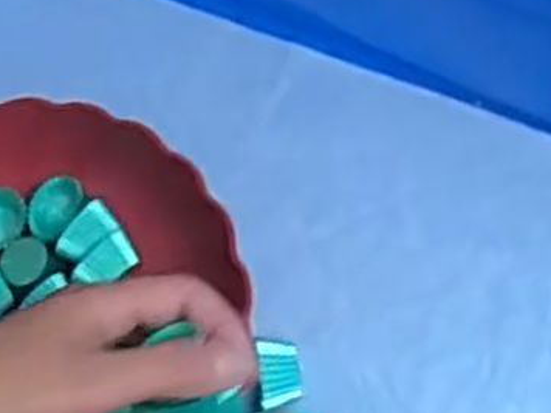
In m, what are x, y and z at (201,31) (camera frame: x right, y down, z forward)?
(-0.041, -0.096, 0.613)

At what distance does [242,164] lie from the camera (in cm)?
58.5

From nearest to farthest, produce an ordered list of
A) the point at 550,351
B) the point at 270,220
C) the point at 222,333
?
the point at 222,333, the point at 550,351, the point at 270,220

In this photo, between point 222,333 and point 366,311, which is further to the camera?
point 366,311

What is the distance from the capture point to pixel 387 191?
0.56 meters

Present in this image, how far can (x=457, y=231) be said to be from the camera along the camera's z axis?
543 mm

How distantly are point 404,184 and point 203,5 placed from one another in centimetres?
15.7

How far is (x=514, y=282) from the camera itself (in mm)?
530

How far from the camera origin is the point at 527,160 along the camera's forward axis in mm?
548

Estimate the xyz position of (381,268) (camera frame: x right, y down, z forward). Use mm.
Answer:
(51, 30, 546)

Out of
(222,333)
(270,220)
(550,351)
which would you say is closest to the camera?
(222,333)

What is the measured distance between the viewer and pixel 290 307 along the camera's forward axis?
54.9 centimetres

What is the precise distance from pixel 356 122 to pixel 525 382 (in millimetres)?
156

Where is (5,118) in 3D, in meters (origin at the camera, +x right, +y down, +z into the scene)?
(-0.132, -0.044, 0.555)

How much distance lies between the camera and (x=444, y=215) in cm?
54.7

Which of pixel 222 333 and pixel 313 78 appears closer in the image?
pixel 222 333

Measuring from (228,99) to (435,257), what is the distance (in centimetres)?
14.4

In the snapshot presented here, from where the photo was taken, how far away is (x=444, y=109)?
0.57 meters

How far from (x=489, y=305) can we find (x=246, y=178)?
0.14 meters

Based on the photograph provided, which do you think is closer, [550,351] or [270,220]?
[550,351]

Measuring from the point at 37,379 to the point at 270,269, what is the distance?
19.5 centimetres

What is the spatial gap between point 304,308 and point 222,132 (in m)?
0.11

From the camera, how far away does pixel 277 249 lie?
0.56 meters
